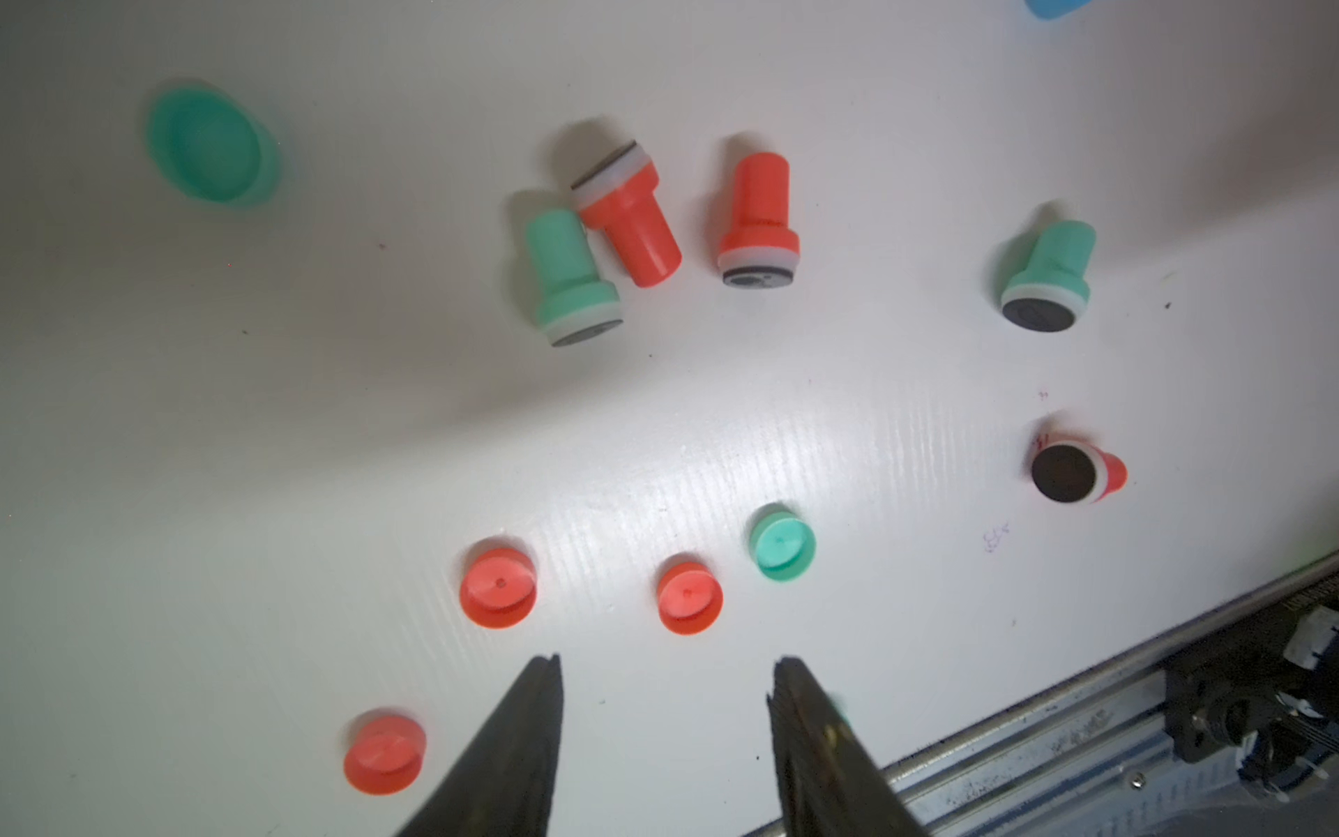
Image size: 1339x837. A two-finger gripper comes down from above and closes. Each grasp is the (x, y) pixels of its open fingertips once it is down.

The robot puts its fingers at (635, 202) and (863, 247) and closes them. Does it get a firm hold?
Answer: No

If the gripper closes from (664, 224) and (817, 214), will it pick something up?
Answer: No

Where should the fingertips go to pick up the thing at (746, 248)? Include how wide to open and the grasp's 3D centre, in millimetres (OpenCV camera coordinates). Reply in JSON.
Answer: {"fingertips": [[713, 94], [792, 342]], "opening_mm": 79, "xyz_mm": [30, -60, 158]}

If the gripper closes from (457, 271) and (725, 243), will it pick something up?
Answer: No

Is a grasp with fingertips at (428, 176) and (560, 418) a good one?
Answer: No

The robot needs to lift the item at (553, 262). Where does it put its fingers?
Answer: [[543, 155], [644, 347]]

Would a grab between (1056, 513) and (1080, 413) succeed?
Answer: Yes

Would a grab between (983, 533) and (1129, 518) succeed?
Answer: No

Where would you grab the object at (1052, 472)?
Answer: [[1065, 508], [1075, 409]]

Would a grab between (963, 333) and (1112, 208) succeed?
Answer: Yes

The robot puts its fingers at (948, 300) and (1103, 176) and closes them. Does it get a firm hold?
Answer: No

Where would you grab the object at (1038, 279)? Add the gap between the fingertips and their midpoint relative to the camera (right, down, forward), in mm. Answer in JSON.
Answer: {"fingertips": [[1005, 376], [1080, 167]], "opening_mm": 77, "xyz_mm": [148, -53, 185]}

